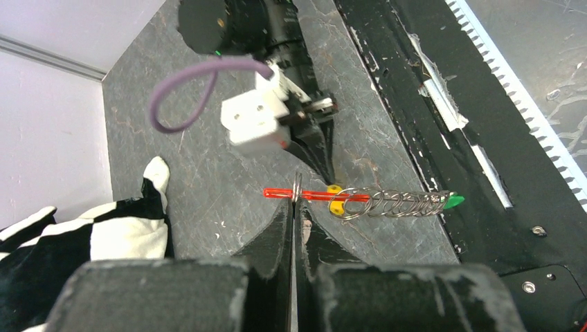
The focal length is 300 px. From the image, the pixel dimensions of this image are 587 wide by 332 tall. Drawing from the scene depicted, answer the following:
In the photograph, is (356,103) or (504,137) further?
(356,103)

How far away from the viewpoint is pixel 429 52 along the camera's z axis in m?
0.36

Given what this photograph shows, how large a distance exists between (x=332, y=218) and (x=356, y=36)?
10.13 inches

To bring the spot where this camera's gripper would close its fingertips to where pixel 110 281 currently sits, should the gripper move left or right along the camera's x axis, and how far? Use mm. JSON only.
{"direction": "left", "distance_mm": 18}

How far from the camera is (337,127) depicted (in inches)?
16.53

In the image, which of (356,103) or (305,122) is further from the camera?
(356,103)

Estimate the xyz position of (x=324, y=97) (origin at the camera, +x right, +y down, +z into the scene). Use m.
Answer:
(0.025, -0.065, 0.283)

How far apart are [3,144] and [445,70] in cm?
89.0

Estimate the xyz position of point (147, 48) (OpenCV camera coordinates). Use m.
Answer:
(-0.383, -0.303, 0.756)

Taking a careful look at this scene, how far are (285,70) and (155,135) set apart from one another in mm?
512

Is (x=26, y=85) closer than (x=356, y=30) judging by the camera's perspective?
No

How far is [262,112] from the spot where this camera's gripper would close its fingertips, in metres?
0.09

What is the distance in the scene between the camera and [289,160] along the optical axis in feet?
1.51

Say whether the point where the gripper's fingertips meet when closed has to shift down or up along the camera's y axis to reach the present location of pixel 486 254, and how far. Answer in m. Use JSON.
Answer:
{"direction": "down", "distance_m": 0.072}

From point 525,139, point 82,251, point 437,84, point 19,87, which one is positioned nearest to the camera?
point 525,139

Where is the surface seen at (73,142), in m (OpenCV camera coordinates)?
(-0.591, -0.064, 0.781)

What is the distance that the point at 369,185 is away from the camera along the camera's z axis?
38.4cm

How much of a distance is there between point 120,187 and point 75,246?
0.28 metres

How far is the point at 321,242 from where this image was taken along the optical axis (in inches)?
3.55

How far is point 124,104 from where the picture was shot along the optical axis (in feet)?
2.59

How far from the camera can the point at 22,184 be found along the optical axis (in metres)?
0.66

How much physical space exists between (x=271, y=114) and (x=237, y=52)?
8.4cm

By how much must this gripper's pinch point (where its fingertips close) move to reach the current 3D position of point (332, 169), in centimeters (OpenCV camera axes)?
(4.3, -1.6, 20.7)

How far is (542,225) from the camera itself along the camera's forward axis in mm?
279

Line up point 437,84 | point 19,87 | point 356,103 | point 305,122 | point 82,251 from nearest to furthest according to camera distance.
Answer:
point 305,122, point 437,84, point 356,103, point 82,251, point 19,87

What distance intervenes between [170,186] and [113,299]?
64.9 centimetres

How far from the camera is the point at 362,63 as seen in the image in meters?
0.41
